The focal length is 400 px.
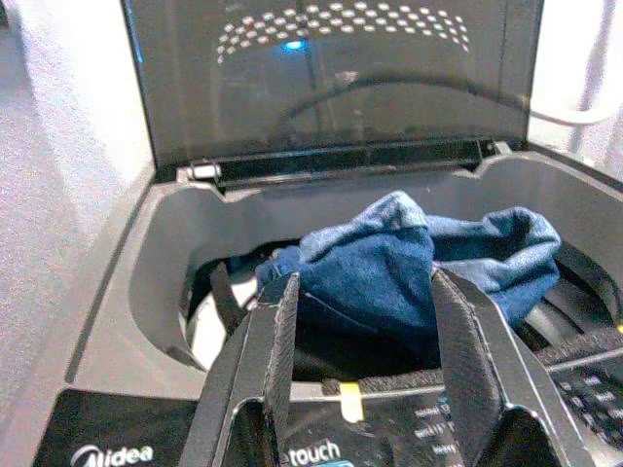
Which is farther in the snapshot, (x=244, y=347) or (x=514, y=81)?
(x=514, y=81)

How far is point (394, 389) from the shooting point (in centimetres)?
18.3

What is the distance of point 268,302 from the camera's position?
89mm

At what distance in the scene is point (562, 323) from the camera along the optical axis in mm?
336

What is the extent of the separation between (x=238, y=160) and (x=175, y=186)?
0.233ft

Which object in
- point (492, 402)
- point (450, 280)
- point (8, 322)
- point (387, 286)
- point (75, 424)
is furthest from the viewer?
point (8, 322)

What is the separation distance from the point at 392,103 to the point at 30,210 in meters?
0.434

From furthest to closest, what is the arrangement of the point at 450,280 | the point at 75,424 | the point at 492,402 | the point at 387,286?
the point at 387,286, the point at 75,424, the point at 450,280, the point at 492,402

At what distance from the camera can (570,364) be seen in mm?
189

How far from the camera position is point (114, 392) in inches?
7.39

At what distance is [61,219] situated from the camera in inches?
20.65

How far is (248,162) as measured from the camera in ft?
1.388

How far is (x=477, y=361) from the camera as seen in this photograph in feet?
0.242

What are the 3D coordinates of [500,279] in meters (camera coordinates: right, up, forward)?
(0.128, -0.033, 0.271)

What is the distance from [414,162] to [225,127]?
0.211 m

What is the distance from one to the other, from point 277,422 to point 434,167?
0.414 m

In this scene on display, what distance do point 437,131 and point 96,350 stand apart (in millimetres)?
404

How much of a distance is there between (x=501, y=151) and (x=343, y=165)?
183mm

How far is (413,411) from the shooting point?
17.3cm

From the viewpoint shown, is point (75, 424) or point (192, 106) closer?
point (75, 424)

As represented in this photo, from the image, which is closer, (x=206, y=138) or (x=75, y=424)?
(x=75, y=424)

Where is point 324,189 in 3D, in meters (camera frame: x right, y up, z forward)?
(0.012, 0.046, 0.430)

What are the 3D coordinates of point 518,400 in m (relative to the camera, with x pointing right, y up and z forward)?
(0.033, -0.028, 0.064)
